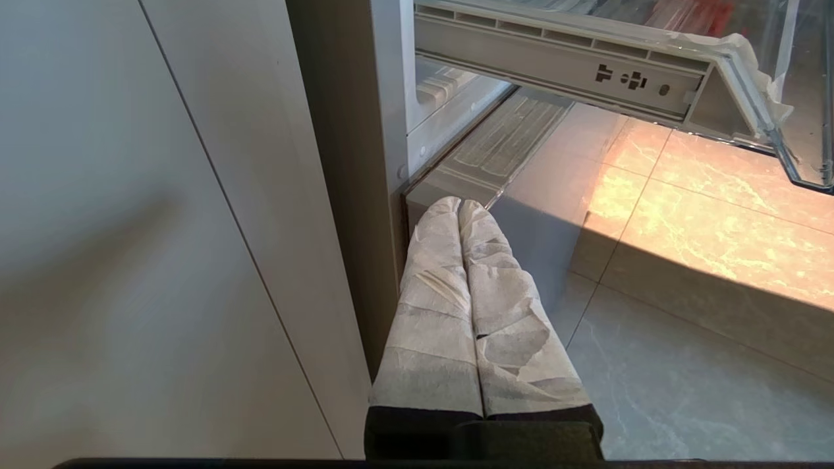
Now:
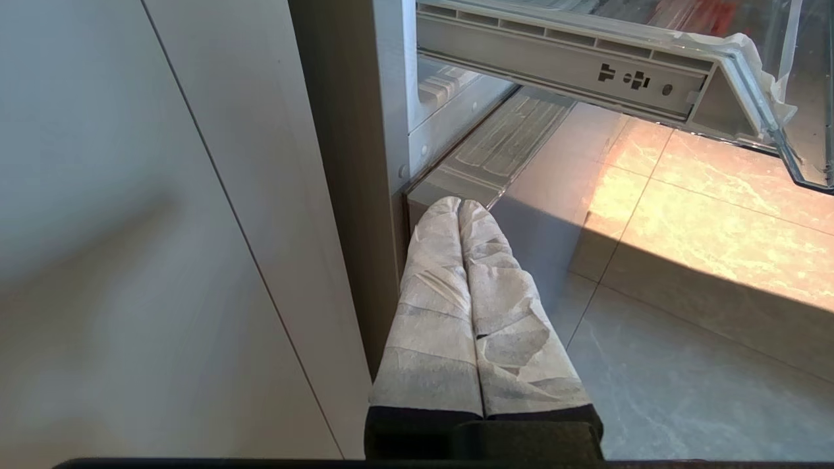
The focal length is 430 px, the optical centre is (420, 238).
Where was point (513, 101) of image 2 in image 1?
[511, 102]
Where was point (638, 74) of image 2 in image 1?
[635, 75]
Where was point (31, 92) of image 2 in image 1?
[31, 95]
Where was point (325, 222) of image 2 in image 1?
[324, 223]
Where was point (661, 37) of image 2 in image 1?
[658, 37]
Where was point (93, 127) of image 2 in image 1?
[92, 129]
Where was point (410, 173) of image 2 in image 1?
[409, 174]
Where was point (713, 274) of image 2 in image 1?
[712, 273]
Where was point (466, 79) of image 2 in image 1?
[464, 80]
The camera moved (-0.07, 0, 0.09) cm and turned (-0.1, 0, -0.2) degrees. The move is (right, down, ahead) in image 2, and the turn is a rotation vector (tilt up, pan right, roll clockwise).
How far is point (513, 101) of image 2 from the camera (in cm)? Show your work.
In image 1: (511, 102)
Lens distortion: small
Without the rotation = (511, 102) rotated by (0.1, 0, 0.2) degrees = (512, 101)
Parallax in x = 512 - 513 = -1 px, too small to triangulate
Depth by eye ≈ 37.9 cm
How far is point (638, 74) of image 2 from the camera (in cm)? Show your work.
In image 1: (635, 75)
Lens distortion: small
Without the rotation = (635, 75) rotated by (0.1, 0, 0.2) degrees = (636, 75)
Parallax in x = 636 - 638 = -2 px, too small to triangulate
Depth by eye ≈ 24.0 cm
